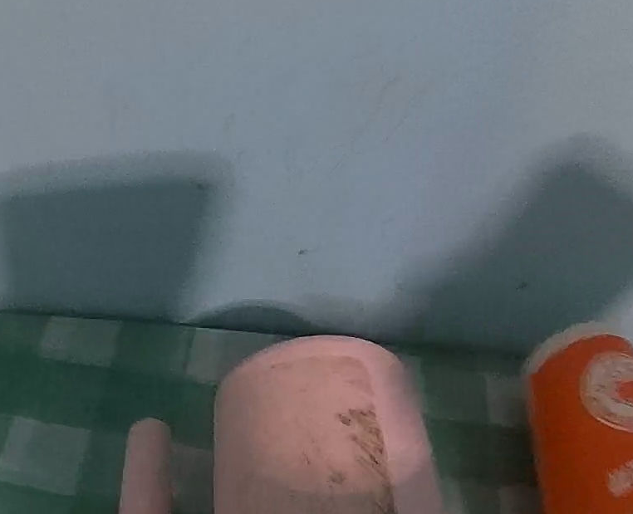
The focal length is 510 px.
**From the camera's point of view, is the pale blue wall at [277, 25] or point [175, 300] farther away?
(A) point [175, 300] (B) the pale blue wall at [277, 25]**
A

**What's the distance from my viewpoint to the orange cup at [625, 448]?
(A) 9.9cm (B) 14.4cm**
B

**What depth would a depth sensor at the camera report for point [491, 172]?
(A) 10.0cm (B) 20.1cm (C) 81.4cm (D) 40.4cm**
B

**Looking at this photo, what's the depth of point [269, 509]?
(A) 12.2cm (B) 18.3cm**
A

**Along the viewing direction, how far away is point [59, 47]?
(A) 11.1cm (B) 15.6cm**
B

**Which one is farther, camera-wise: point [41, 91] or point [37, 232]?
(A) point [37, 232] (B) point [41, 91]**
A

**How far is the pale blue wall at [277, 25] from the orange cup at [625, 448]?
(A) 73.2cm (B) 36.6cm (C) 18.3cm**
C

